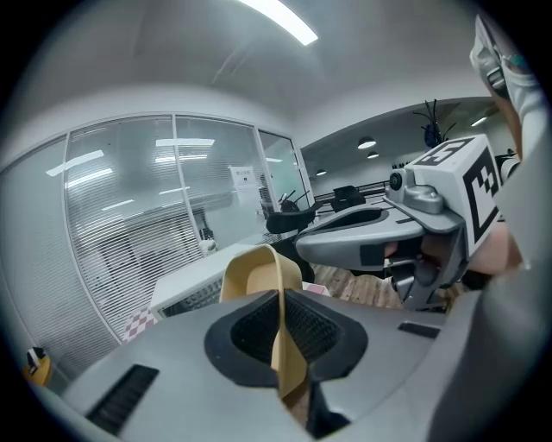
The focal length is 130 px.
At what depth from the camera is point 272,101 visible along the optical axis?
79.15 inches

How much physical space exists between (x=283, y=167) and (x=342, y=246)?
2.216m

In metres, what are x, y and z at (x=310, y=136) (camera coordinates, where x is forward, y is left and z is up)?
(2.206, -0.642, 1.641)

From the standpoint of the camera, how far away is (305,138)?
7.468 ft

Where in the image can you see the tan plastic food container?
[256, 269]

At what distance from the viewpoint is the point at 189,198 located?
1.046 meters

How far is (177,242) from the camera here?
3.083ft

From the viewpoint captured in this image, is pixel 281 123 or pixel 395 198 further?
pixel 281 123

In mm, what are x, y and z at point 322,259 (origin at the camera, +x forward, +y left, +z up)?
(100, -36, -30)

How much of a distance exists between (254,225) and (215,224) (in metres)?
0.484

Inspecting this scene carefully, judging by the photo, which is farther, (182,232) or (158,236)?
(182,232)

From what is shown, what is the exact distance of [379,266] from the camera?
0.075 metres

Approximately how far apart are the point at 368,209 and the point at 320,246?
66mm

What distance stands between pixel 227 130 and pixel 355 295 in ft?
8.030

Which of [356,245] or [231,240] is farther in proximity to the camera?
[231,240]

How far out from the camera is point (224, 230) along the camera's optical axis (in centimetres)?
127.1

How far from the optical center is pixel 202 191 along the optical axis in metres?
1.138

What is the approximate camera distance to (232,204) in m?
1.359
